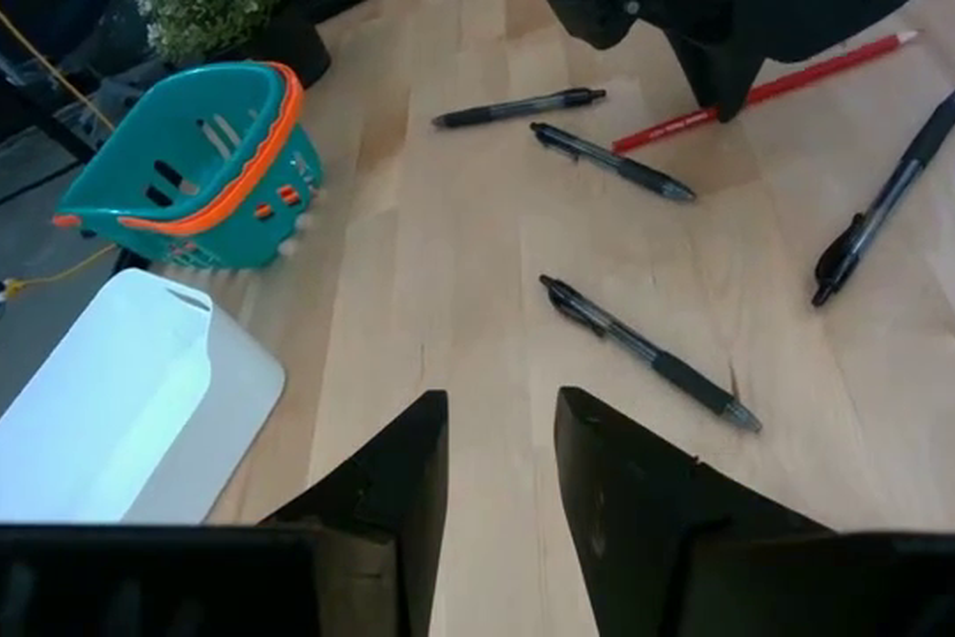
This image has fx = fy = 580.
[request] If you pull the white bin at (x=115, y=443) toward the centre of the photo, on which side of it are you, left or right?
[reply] right
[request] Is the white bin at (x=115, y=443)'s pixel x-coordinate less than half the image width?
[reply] yes
